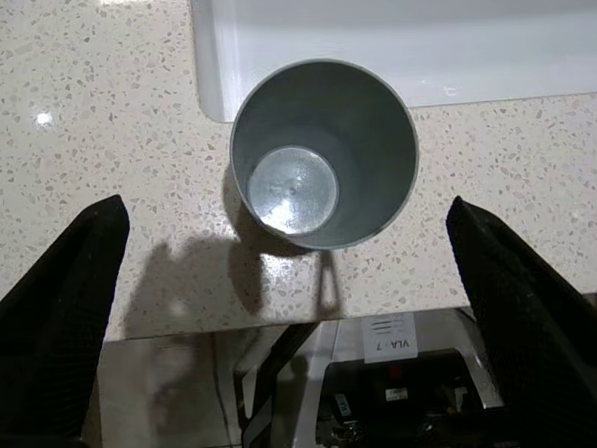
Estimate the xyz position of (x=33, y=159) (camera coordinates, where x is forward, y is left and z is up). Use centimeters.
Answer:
(28.4, 16.5, 4.0)

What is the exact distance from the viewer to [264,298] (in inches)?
11.60

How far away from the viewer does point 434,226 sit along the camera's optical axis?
12.31 inches

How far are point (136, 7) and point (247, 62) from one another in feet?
0.475

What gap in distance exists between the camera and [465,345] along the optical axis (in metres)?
0.949

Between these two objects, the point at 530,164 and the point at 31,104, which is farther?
the point at 530,164

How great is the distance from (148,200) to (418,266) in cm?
17.3

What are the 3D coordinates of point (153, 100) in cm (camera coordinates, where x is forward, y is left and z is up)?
(29.8, 9.3, 7.8)

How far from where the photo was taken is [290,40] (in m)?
0.455

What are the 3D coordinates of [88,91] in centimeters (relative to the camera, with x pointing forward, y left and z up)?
(29.3, 13.3, 8.4)

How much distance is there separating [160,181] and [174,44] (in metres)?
0.089

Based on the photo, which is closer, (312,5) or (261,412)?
(312,5)

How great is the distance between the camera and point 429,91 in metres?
0.471

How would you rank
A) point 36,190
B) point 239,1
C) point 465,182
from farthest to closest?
point 239,1, point 465,182, point 36,190

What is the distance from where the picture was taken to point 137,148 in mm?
294

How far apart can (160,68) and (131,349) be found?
0.916 m

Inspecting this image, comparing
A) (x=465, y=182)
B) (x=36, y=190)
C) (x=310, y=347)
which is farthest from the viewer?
(x=310, y=347)

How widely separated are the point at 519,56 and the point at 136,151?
382mm

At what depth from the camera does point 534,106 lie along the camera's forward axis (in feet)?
1.079

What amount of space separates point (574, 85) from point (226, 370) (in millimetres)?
891

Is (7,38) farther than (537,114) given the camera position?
No

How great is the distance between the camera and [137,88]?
0.297m

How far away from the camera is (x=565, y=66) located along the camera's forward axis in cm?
48.6
